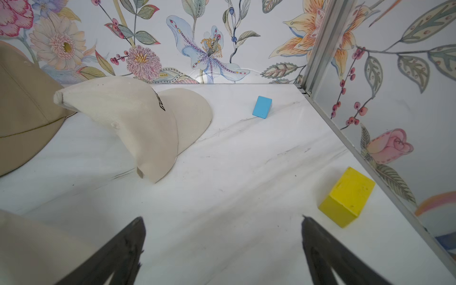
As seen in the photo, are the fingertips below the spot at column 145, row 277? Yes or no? No.
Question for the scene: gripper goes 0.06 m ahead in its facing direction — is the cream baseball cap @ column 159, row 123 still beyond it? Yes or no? Yes.
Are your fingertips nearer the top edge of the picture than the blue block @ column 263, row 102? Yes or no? No.
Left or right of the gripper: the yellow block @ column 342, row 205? Easy: right.
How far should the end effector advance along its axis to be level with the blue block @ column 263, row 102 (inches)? The blue block @ column 263, row 102 is 10.2 in ahead.
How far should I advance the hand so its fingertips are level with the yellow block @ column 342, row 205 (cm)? Still 5.9 cm.
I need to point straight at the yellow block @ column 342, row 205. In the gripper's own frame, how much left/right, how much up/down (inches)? The gripper should go 5.0 in to the right and 1.9 in down.
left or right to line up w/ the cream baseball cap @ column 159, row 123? For the cream baseball cap @ column 159, row 123, it's left.
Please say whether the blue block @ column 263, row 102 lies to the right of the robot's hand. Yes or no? Yes.
